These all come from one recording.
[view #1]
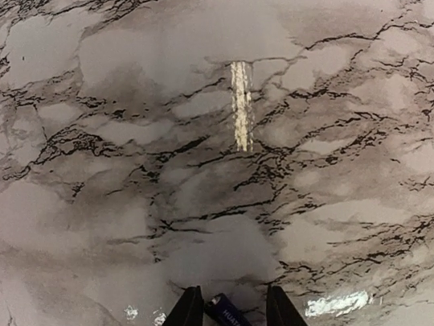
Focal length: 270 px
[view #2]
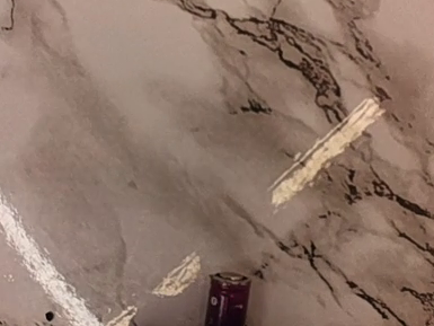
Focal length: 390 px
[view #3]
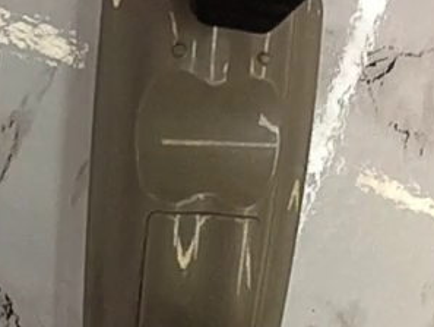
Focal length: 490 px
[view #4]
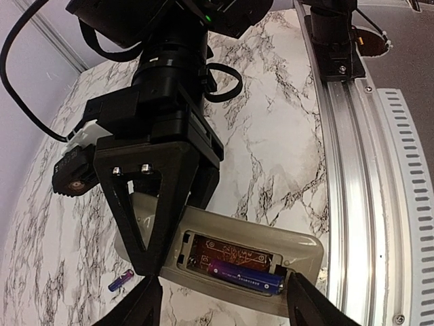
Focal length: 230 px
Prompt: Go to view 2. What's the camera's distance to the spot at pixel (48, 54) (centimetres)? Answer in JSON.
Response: {"answer_cm": 10.8}

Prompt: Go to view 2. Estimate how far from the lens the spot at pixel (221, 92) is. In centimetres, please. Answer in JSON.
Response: {"answer_cm": 10.4}

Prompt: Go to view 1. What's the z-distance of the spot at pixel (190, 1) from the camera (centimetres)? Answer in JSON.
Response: {"answer_cm": 10.4}

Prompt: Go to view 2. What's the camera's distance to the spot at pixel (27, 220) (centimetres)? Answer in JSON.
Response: {"answer_cm": 10.4}

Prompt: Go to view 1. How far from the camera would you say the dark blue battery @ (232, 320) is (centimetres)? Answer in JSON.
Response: {"answer_cm": 9.4}

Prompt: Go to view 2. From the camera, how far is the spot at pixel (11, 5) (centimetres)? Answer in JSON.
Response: {"answer_cm": 11.1}

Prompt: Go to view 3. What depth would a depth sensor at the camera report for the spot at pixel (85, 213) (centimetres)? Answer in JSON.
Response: {"answer_cm": 11.9}

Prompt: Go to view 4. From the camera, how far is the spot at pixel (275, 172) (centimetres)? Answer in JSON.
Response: {"answer_cm": 25.3}

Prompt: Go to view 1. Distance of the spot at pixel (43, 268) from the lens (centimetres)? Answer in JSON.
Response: {"answer_cm": 10.4}

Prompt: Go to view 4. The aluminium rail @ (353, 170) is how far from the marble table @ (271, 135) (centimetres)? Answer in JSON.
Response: {"answer_cm": 10.7}

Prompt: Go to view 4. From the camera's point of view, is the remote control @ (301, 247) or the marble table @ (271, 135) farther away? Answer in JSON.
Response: {"answer": "marble table"}

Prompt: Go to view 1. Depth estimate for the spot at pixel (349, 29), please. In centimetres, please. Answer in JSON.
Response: {"answer_cm": 9.9}

